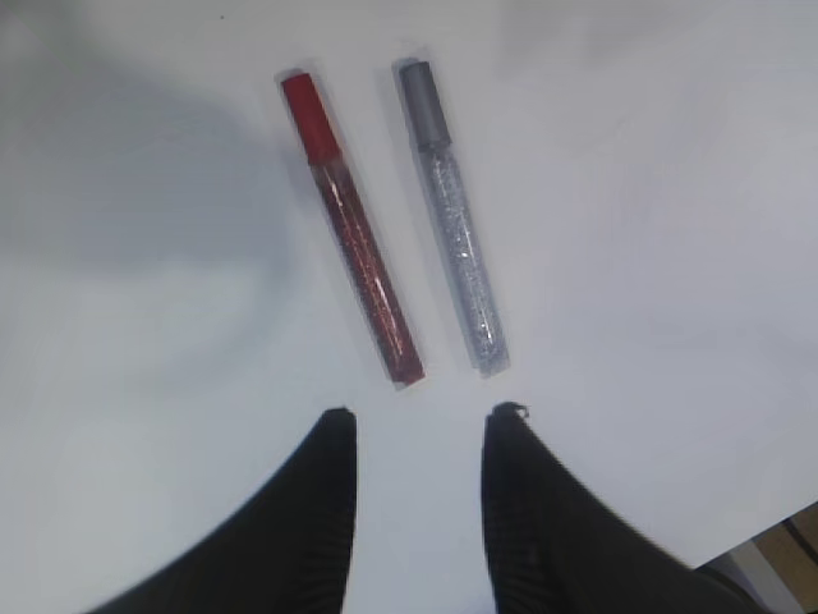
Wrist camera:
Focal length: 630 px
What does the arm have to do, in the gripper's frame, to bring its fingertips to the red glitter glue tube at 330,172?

3.4 cm to the left, 2.7 cm up and 14.1 cm forward, relative to the hand.

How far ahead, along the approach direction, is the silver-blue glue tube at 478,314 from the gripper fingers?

Approximately 13.8 cm.

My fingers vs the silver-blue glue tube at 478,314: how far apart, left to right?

For the silver-blue glue tube at 478,314: 2.5 cm to the right.

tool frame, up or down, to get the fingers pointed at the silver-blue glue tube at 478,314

For pointing at the silver-blue glue tube at 478,314, the required vertical shift in the tool frame is down.

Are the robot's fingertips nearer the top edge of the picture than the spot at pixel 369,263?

No.

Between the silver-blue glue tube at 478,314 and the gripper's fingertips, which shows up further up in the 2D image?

The silver-blue glue tube at 478,314 is further up in the 2D image.

